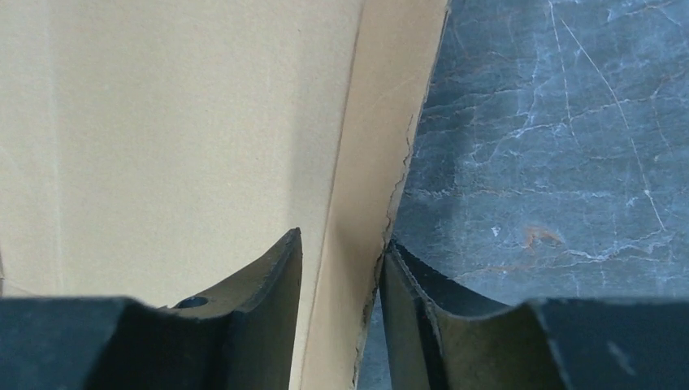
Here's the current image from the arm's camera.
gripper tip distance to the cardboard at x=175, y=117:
12.8cm
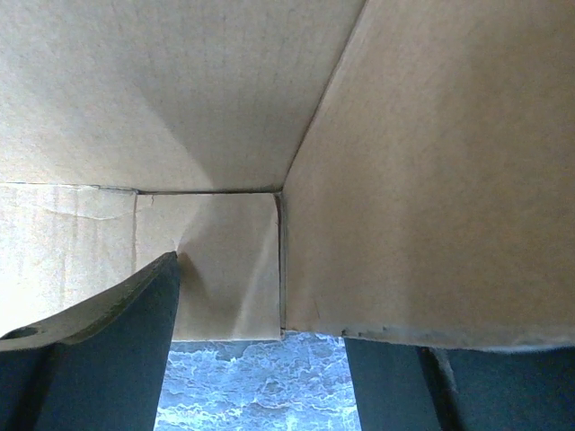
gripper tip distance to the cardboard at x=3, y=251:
9.8cm
